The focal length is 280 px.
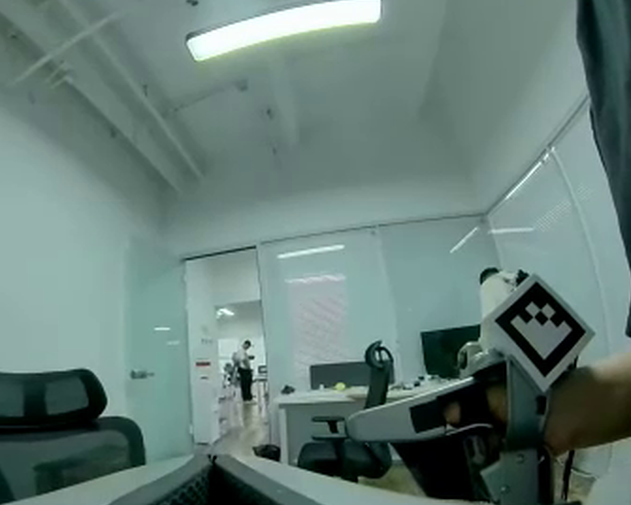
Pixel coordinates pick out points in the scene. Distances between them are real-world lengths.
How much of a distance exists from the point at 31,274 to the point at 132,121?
2.005 m

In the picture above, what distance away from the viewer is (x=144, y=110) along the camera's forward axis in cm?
253.1

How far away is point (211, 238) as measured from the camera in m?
3.367

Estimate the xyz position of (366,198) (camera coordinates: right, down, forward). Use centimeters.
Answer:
(59.0, -61.7, 349.0)

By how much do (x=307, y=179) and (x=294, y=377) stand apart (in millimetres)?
2318

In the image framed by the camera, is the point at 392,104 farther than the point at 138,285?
Yes

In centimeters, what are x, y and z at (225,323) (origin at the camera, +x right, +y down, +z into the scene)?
(-116.3, 92.3, 355.1)

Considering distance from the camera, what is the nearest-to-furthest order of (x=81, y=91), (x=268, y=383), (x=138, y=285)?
(x=81, y=91) → (x=138, y=285) → (x=268, y=383)

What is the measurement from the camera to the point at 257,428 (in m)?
3.335

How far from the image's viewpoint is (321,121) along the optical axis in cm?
368.8

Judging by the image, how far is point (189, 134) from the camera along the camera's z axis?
10.579 ft

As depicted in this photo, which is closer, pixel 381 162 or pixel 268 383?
pixel 268 383

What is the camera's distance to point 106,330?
6.102ft

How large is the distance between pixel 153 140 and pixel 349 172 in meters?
2.331

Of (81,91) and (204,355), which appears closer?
(81,91)

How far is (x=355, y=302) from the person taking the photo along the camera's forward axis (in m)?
3.110

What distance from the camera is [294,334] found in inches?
118.67

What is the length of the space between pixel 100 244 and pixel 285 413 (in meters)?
2.303

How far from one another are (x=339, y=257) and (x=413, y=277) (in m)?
0.807

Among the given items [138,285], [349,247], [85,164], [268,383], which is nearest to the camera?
[85,164]

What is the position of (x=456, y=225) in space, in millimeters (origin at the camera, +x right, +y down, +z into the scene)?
(1592, -336, 3362)

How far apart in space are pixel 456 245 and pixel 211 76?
3069 millimetres

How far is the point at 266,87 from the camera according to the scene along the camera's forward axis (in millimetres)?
2968
